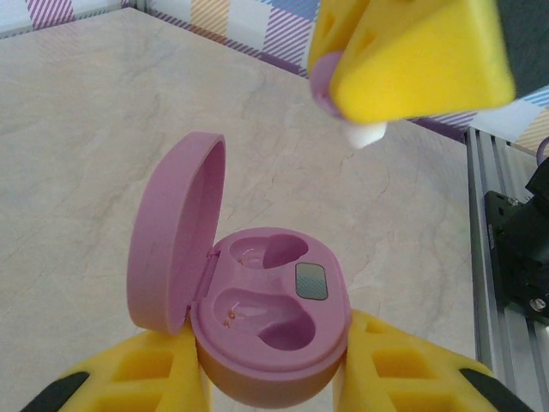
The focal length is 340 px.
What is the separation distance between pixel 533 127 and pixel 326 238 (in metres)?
0.52

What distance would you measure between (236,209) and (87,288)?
0.16m

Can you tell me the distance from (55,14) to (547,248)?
80.5cm

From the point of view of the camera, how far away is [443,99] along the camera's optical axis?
0.252 feet

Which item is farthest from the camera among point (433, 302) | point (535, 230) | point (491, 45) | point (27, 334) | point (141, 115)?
point (141, 115)

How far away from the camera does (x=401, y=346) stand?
69 mm

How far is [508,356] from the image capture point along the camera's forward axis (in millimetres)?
304

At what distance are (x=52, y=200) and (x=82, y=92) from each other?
20.2 centimetres

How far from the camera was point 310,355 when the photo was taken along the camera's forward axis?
6.8 cm

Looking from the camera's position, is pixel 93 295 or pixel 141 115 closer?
pixel 93 295

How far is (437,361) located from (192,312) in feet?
0.17

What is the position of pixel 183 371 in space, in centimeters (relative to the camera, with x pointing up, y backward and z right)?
(-3.1, -6.3, -1.6)

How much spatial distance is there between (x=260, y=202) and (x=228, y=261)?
0.918 ft

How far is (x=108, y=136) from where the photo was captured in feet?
1.29

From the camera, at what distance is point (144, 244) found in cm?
6.1

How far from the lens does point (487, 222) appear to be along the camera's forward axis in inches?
17.08

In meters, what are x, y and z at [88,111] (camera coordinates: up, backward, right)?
(0.120, -0.419, -0.227)

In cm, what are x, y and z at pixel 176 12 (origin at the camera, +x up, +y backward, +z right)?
(42.7, -73.3, -20.5)

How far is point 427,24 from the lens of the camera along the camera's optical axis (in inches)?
2.48

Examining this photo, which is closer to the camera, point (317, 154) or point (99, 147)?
point (99, 147)

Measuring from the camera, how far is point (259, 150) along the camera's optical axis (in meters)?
0.44

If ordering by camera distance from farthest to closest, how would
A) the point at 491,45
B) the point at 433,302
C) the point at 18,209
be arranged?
the point at 433,302 → the point at 18,209 → the point at 491,45

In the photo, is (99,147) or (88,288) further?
(99,147)
